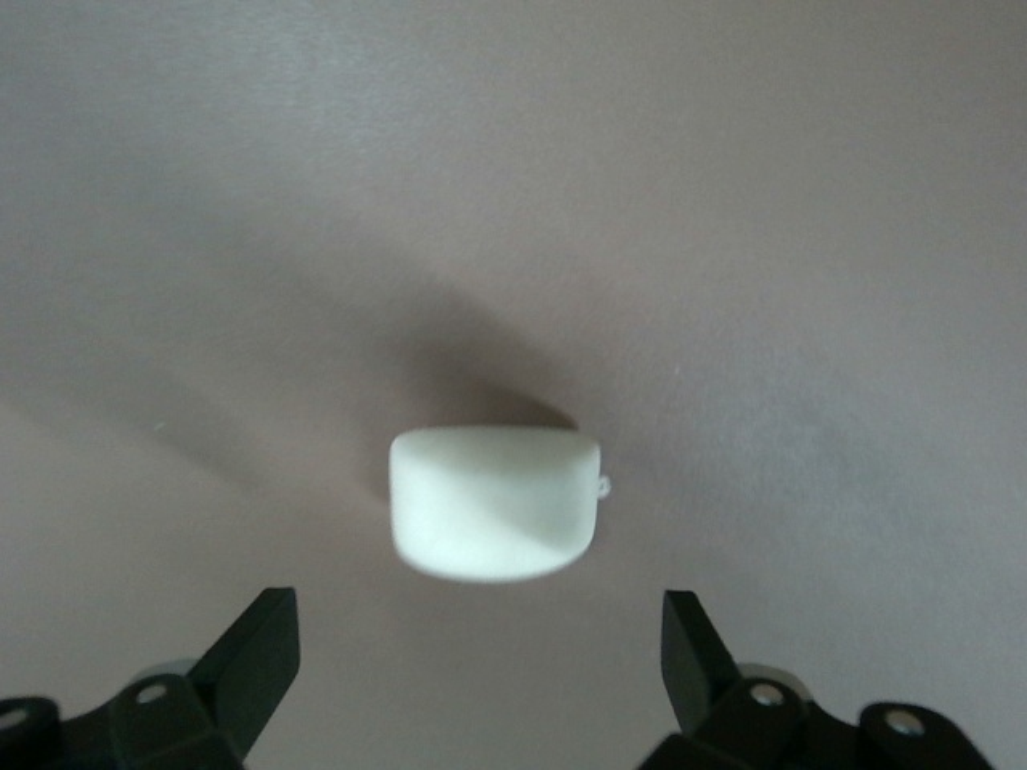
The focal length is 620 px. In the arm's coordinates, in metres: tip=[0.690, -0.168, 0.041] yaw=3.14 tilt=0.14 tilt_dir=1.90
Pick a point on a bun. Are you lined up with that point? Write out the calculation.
Bun: pixel (498, 501)
Where the gripper would land: (481, 540)
Gap right in the picture ≈ 0.006 m
Gap up in the picture ≈ 0.028 m
Picture right, in the arm's axes = (cos(yaw), sin(yaw)) = (cos(3.14), sin(3.14)) = (-1.000, 0.002)
Picture up, in the arm's axes = (-sin(yaw), cos(yaw)) = (-0.002, -1.000)
Move = gap right × picture right + gap up × picture up = 0.006 × (-1.000, 0.002) + 0.028 × (-0.002, -1.000) = (-0.006, -0.028) m
Target = tip + move = (0.690, -0.168) + (-0.006, -0.028) = (0.684, -0.196) m
Length of the move = √((-0.006)² + (-0.028)²) = 0.029 m
Lined up (within 0.02 m)? 0.029 ≥ 0.02, so no
